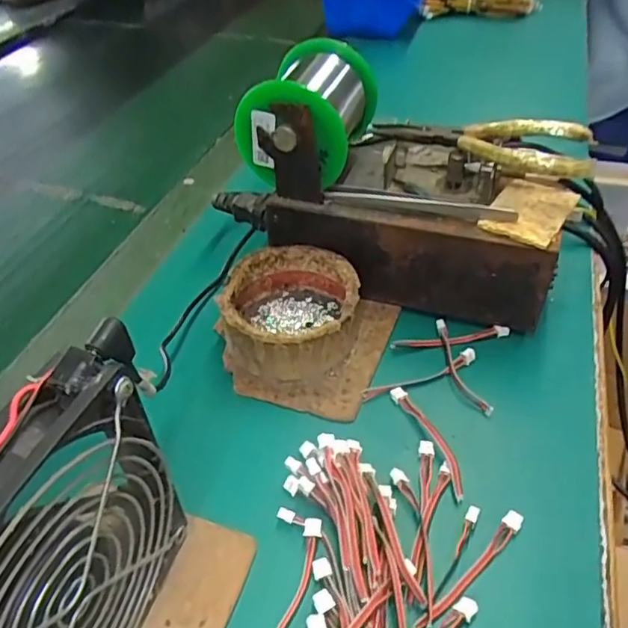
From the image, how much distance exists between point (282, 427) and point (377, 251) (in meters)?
0.12

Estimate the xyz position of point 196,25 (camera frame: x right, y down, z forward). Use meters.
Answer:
(-0.254, -0.622, 1.240)

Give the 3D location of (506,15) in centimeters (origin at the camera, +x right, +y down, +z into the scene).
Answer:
(33.4, -51.8, 99.8)

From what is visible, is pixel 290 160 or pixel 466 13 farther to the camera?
pixel 466 13

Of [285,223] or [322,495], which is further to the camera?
[285,223]

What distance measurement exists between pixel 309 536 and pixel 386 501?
0.04 meters

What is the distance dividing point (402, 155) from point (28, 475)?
0.29 meters

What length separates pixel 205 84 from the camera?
86.6cm

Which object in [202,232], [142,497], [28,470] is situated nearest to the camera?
[28,470]

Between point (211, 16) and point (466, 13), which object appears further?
point (211, 16)

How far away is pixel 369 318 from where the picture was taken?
380mm

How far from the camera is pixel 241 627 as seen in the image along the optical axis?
0.808 ft

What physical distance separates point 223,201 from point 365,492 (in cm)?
22.7

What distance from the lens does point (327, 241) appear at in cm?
36.8

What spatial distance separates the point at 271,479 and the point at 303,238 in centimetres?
15.6

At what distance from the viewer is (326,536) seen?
0.883ft

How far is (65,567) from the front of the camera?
0.19 m

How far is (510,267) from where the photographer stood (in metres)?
0.34

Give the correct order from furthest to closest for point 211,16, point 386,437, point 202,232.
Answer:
point 211,16 → point 202,232 → point 386,437

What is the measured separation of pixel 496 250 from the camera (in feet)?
1.08

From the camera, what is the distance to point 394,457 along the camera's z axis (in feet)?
0.99

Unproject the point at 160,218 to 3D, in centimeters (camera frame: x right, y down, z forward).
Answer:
(-12.5, -7.8, 46.8)

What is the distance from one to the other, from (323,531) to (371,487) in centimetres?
3.3
